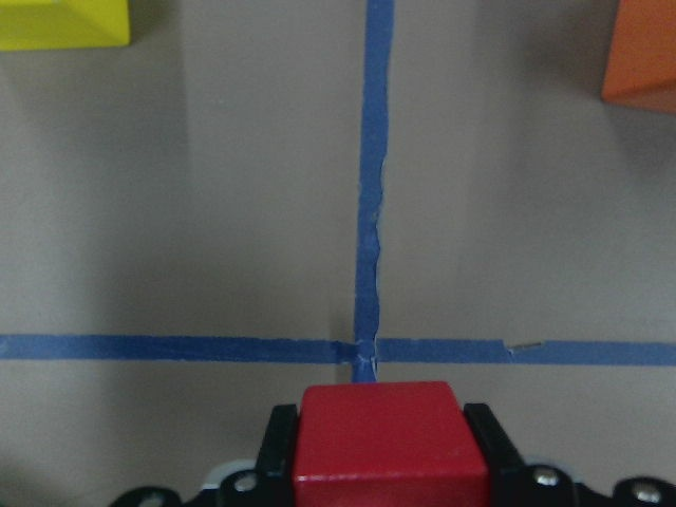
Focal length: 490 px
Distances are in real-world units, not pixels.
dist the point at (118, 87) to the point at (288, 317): 10.3 centimetres
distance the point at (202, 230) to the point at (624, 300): 16.5 centimetres
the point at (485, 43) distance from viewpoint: 17.5 centimetres
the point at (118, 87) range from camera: 17.3 centimetres
